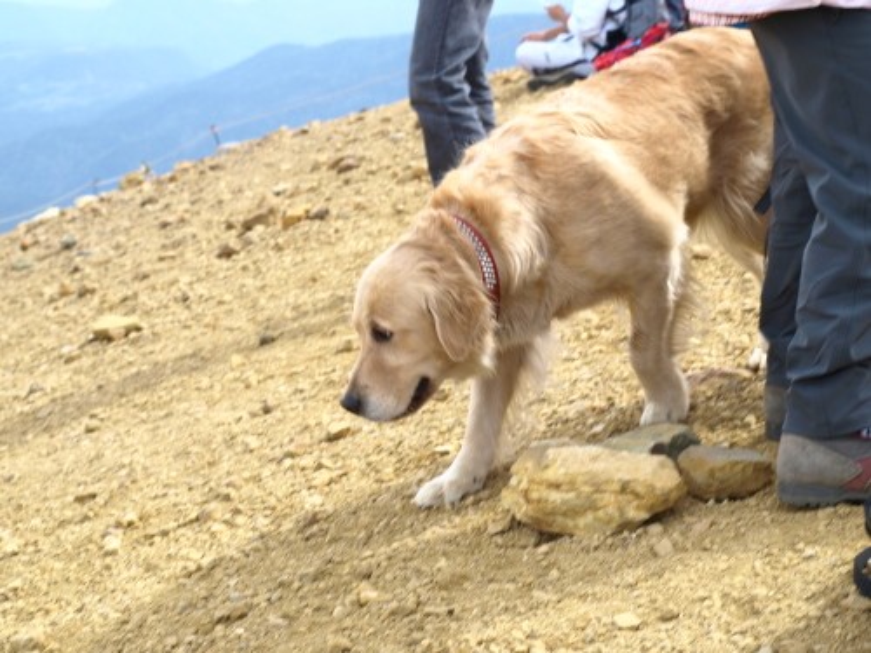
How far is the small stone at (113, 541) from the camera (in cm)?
415.2
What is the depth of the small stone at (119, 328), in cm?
705.9
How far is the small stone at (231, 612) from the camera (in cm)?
337.7
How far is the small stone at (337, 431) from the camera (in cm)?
452.0
